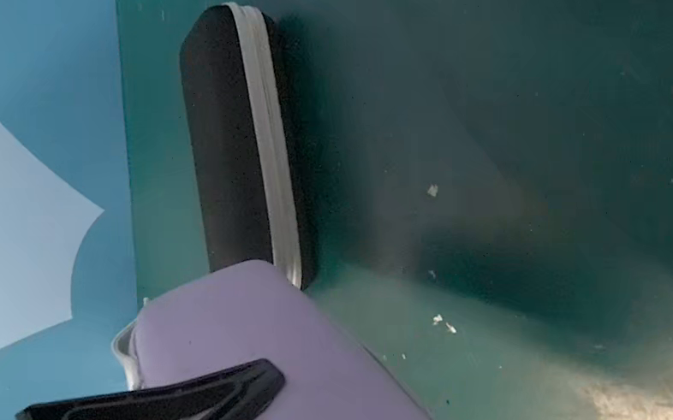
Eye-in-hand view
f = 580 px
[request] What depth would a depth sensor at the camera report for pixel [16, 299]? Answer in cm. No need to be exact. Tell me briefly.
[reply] Close to 70 cm.
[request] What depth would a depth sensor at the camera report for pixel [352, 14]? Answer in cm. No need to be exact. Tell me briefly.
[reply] Close to 31 cm.
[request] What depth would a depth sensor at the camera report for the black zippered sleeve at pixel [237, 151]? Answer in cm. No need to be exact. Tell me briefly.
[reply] Close to 36 cm.
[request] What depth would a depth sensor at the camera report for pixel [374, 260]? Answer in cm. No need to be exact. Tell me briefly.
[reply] Close to 31 cm.
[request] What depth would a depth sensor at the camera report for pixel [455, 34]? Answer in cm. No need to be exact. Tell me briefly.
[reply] Close to 25 cm.
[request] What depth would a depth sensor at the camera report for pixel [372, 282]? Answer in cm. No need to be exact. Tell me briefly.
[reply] Close to 31 cm.
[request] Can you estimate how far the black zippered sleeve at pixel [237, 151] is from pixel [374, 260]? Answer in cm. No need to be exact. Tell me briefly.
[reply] 11 cm or so.
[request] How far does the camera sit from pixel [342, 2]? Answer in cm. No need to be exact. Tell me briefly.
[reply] 32 cm or so.
